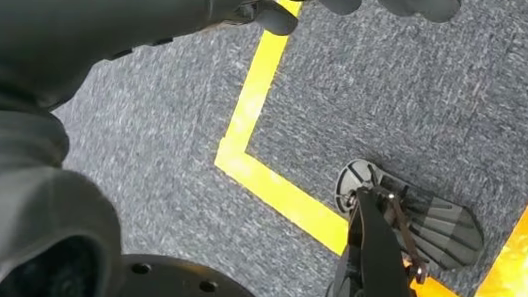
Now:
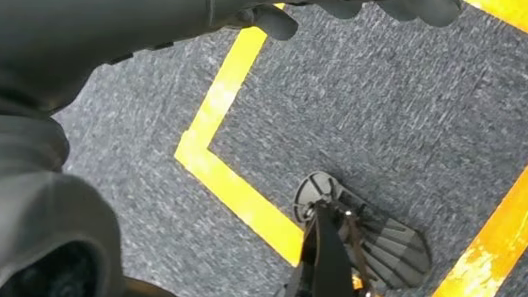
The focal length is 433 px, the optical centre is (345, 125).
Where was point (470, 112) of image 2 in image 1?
[505, 78]
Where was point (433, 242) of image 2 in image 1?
[483, 217]
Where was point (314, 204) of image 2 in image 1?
[355, 191]
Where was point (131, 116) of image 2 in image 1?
[170, 131]
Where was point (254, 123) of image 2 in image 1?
[287, 120]
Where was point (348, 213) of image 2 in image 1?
[391, 196]
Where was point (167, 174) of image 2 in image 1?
[210, 182]
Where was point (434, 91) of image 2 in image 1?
[464, 62]
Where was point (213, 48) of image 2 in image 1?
[239, 53]
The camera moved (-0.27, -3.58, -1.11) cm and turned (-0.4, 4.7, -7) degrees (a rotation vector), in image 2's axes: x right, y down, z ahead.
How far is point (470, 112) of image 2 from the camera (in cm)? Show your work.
In image 1: (505, 78)
Lens distortion: small
Without the rotation = (505, 78) rotated by (0.4, -4.7, 7) degrees = (470, 93)
Shift in y = 93 - 112 = -19 px
Pixels from centre = 93 - 125 = -32 px
Depth = (focal length * move down - pixels from centre * move ahead) / shift = (433 * (-3.58) - (-32) * (-1.11)) / (-19) = (-1550.14 - 35.52) / (-19) = -1585.66 / (-19) = 83.5 cm
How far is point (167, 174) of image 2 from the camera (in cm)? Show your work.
In image 1: (210, 182)
Lens distortion: small
Without the rotation = (210, 182) rotated by (0.4, -4.7, 7) degrees = (164, 161)
Shift in y = 161 - 174 = -13 px
Pixels from centre = 161 - 125 = 36 px
Depth = (focal length * move down - pixels from centre * move ahead) / shift = (433 * (-3.58) - 36 * (-1.11)) / (-13) = (-1550.14 - (-39.96)) / (-13) = -1510.18 / (-13) = 116.2 cm
